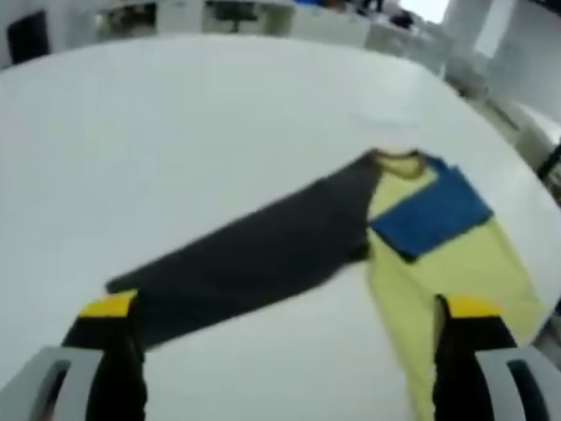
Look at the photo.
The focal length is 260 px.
Tell me how far into the scene point (127, 266) sits, measured from the camera.
=> 262 millimeters
How far would I have to move to get from point (185, 63) to point (261, 370) in a straight line?
=> 700 millimeters
Camera distance of point (389, 343)?
=> 257 millimeters
Quick one: depth of point (185, 63)?
=> 595 millimeters
I'd like the distance from the camera to point (261, 370).
=> 225 millimeters
is point (456, 203) nearer to camera compared to point (427, 314)
=> no
depth of point (230, 237)
=> 312 millimeters
Estimate the distance that separates point (427, 314) and point (389, 343).
=> 69 millimeters
